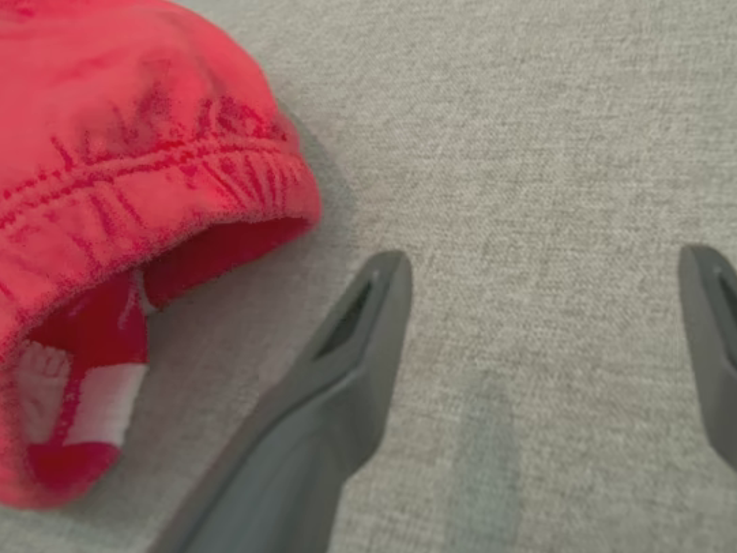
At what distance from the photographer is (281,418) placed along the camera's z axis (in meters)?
0.082

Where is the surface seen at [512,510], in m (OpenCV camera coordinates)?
(0.024, 0.039, 0.113)

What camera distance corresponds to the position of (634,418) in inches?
4.29

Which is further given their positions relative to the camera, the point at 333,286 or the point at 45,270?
the point at 333,286

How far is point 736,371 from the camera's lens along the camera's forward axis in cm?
7.6

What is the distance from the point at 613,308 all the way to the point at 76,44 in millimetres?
128

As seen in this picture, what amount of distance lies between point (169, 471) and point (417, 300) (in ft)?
0.206

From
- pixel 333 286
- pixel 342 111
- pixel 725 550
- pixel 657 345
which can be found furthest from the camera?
pixel 342 111

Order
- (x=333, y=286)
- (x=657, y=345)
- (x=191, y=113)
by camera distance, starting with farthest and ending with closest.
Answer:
1. (x=333, y=286)
2. (x=191, y=113)
3. (x=657, y=345)

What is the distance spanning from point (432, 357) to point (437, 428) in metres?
0.015

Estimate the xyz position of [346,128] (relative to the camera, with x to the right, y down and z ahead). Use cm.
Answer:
(-0.5, -4.2, 19.4)

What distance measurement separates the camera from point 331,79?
0.703ft

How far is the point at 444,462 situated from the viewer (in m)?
0.124

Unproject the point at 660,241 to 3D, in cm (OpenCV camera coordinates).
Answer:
(5.7, -0.6, 12.3)

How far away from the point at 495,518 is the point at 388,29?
6.27 inches

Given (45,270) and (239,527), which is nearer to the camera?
(239,527)

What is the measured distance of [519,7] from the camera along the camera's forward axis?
0.191m

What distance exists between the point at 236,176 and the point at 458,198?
0.162 ft

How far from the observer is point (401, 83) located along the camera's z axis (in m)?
0.194

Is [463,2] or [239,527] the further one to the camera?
[463,2]

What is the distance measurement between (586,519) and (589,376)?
0.079 ft

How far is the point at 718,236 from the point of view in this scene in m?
0.118

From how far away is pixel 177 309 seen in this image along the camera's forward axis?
0.608ft
